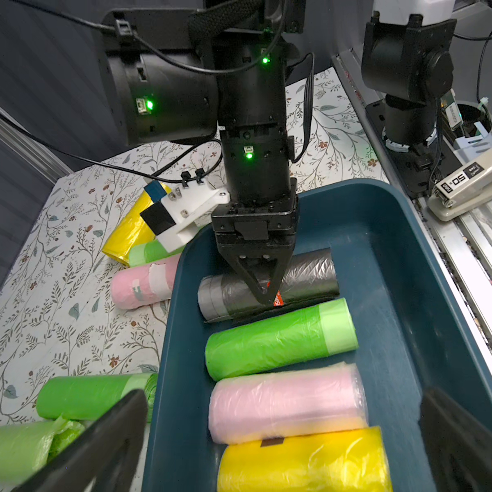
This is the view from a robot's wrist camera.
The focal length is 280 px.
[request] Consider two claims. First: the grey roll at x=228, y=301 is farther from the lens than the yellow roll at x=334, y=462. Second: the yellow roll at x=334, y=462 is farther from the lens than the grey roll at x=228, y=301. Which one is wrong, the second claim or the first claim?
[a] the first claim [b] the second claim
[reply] b
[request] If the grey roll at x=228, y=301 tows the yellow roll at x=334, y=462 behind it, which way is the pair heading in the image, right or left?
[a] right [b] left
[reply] b
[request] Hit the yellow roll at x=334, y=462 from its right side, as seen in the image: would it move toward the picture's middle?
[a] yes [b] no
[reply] a
